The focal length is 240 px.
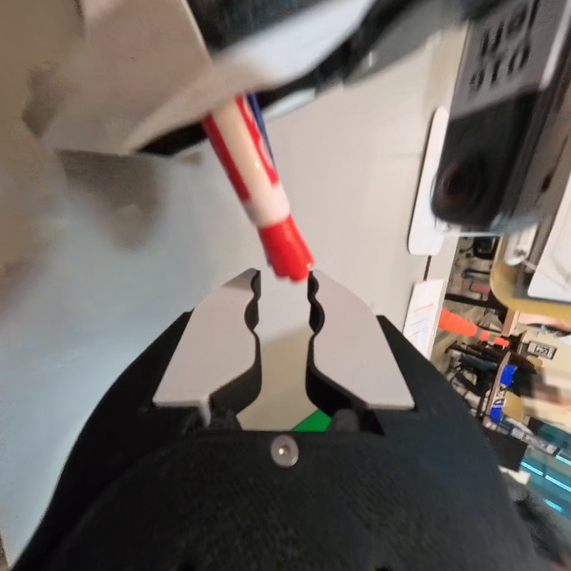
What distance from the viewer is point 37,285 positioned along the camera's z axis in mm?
124

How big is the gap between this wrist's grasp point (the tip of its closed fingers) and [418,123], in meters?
0.353

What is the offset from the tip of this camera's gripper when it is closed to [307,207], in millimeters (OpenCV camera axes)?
(22, -71, 91)

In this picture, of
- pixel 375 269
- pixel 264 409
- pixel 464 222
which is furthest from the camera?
pixel 375 269

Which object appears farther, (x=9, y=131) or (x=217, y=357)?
(x=9, y=131)

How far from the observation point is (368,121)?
0.269m

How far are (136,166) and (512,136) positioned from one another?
17.6 cm

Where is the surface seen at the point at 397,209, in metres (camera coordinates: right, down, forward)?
(0.166, -0.112, 0.356)

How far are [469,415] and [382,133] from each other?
322 mm

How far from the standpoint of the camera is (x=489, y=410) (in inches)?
120.22

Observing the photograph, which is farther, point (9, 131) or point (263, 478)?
point (9, 131)

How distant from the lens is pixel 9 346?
0.400ft

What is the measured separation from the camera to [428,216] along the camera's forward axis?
0.428 m

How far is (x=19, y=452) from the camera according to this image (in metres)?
0.133

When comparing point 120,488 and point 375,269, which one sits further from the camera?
point 375,269

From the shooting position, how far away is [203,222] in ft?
0.568

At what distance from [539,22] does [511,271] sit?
0.324m

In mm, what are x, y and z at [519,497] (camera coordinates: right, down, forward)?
(1354, 1225, 1385)

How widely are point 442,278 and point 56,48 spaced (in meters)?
0.672

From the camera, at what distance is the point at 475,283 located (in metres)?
3.683

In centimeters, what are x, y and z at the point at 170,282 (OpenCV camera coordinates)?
(-8.0, -0.2, 16.7)

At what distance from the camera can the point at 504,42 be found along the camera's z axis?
83 mm

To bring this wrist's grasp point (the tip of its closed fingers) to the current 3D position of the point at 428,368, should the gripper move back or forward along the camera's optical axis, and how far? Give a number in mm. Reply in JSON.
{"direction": "back", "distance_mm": 72}

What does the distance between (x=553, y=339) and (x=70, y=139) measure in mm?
5531

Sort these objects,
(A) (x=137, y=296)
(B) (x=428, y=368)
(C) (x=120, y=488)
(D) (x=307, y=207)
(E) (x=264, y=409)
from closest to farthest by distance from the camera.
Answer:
1. (C) (x=120, y=488)
2. (B) (x=428, y=368)
3. (A) (x=137, y=296)
4. (D) (x=307, y=207)
5. (E) (x=264, y=409)

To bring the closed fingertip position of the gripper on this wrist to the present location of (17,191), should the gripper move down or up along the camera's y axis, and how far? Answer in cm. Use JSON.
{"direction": "up", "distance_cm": 3.7}

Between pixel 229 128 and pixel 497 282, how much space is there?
39.0 centimetres
